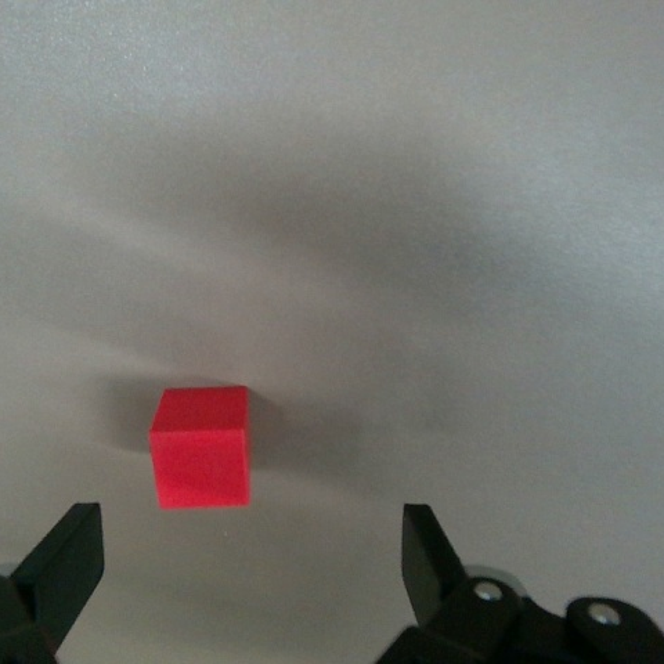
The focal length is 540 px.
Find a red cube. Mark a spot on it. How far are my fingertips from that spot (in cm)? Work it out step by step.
Where the fingertips would meet: pixel (252, 540), depth ≈ 16.4 cm
Red cube: pixel (201, 448), depth ≈ 19.6 cm
Ahead = object depth − fingertip depth = 19.6 − 16.4 = 3.2 cm
Right of the fingertips ≈ -2.1 cm
Down from the fingertips ≈ -2.2 cm
Total distance = √(ahead² + right² + down²) = √(3.2² + (-2.1)² + (-2.2)²) = 4.4 cm
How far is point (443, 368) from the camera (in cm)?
22.5
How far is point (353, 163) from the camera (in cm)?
19.5
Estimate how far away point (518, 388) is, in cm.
22.7
